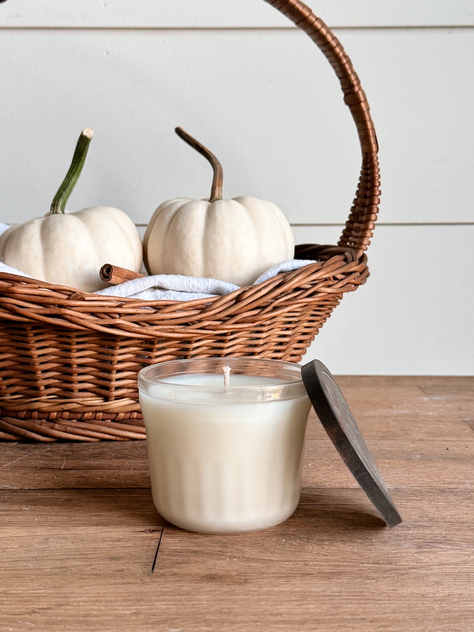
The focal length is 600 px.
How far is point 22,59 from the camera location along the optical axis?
3.13ft

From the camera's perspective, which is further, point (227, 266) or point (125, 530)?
point (227, 266)

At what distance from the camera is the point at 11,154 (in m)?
0.97

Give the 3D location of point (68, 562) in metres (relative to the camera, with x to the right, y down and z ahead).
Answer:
(-0.11, 0.16, 0.39)

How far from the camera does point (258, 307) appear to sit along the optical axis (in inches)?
23.8

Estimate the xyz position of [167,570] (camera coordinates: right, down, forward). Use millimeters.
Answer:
(-44, 160, 378)

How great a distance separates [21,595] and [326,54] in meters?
0.64

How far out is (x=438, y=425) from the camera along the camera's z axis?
698 millimetres

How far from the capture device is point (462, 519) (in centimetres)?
45

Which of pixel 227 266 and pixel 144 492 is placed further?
pixel 227 266

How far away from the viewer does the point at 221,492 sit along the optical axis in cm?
41

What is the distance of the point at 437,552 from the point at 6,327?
408 millimetres

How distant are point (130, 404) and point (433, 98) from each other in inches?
28.1

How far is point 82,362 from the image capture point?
0.57 meters

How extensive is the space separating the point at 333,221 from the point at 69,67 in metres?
0.49

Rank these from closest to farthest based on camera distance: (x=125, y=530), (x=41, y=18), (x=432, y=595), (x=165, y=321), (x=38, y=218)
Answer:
1. (x=432, y=595)
2. (x=125, y=530)
3. (x=165, y=321)
4. (x=38, y=218)
5. (x=41, y=18)

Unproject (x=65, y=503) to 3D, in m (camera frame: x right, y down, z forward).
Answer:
(-0.14, 0.15, 0.48)

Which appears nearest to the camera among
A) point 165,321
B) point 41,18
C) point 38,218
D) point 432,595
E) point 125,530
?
point 432,595

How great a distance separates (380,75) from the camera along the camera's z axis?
3.20 ft

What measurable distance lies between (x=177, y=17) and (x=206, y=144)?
7.8 inches

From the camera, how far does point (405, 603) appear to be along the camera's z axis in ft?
1.12

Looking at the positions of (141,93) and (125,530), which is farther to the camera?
(141,93)

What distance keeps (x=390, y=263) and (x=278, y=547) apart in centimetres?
69
